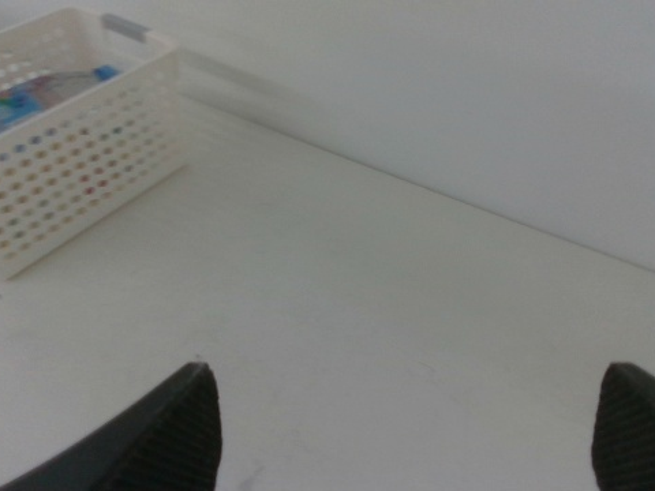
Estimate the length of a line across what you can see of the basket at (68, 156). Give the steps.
Physical size ~ 22.0 cm
Edges: (0, 31), (115, 210)
Size in pixels = sqrt((115 - 0)**2 + (210 - 31)**2) = 213 px
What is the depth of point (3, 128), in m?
0.589
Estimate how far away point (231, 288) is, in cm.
57.4
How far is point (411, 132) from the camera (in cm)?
65.3
